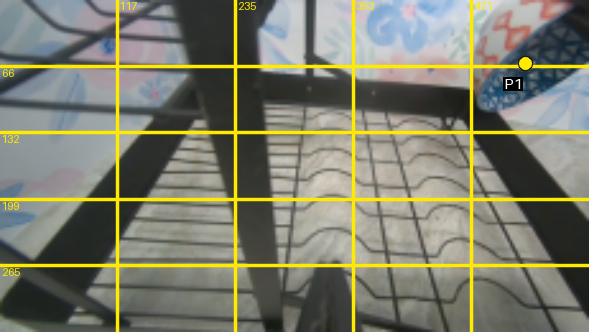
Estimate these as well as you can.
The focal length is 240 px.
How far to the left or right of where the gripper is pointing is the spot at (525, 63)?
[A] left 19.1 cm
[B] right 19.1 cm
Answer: [B]
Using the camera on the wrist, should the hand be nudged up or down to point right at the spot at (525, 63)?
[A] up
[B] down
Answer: [A]
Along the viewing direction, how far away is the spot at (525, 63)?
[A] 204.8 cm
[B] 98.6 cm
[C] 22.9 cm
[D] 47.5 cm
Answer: [C]
